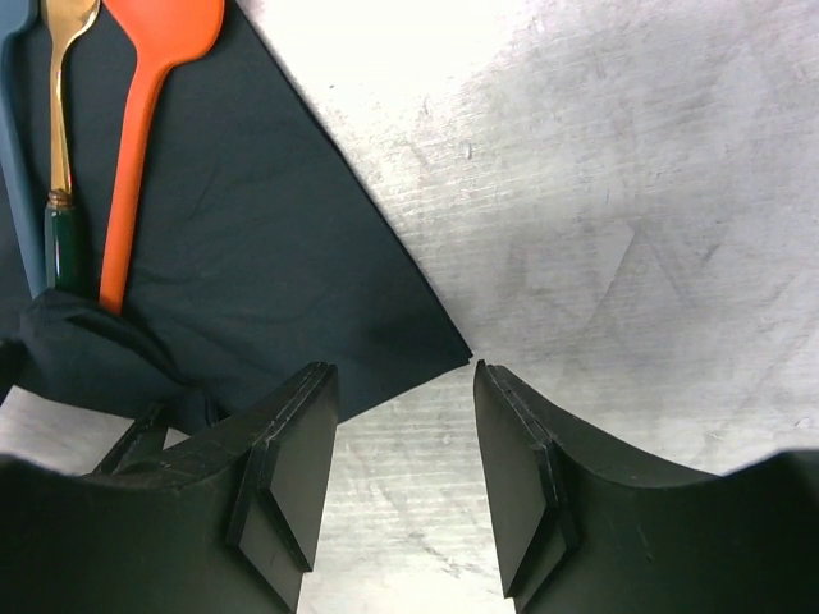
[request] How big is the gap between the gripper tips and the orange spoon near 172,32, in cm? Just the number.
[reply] 11.2
